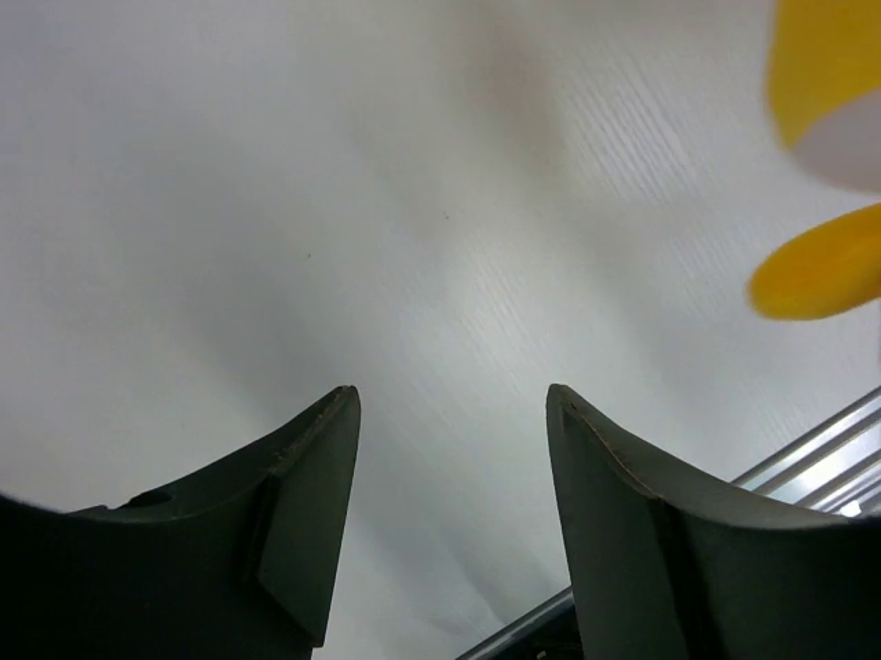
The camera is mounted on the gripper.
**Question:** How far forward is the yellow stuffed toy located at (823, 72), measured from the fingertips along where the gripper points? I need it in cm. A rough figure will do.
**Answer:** Approximately 25 cm.

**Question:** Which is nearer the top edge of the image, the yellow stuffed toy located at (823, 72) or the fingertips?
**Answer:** The yellow stuffed toy located at (823, 72).

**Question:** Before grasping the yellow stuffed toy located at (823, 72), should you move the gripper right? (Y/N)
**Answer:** Y.

